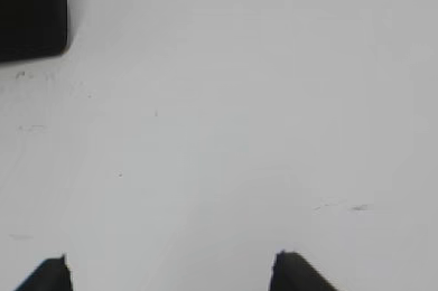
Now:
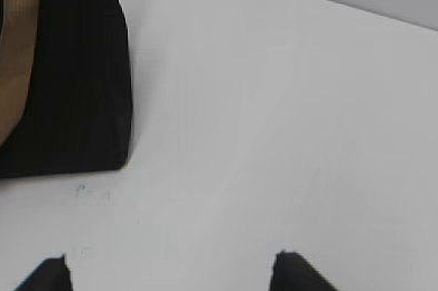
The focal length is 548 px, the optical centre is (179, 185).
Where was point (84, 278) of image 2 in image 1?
[35, 155]
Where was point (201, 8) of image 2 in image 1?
out of view
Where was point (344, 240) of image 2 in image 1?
[306, 93]
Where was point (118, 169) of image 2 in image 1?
[58, 54]
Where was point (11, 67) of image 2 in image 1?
out of view
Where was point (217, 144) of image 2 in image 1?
[162, 26]
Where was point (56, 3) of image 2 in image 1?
out of view
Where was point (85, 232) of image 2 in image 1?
[31, 114]
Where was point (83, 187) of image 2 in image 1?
[23, 74]
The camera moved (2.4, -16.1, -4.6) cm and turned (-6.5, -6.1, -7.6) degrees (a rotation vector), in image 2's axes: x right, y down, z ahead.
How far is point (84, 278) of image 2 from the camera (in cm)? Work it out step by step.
In image 1: (35, 155)
Lens distortion: small
Without the rotation = (35, 155) rotated by (6.5, 6.1, 7.6) degrees = (103, 79)
Shift in y = 79 - 278 = -199 px
Pixels from centre = 79 - 185 = -106 px
Depth = (focal length * move down - pixels from centre * move ahead) / shift = (548 * (-16.1) - (-106) * (-4.6)) / (-199) = (-8822.8 - 487.6) / (-199) = -9310.4 / (-199) = 46.8 cm
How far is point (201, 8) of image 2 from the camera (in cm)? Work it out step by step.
In image 1: out of view, so can't triangulate
Depth ~ 60.9 cm
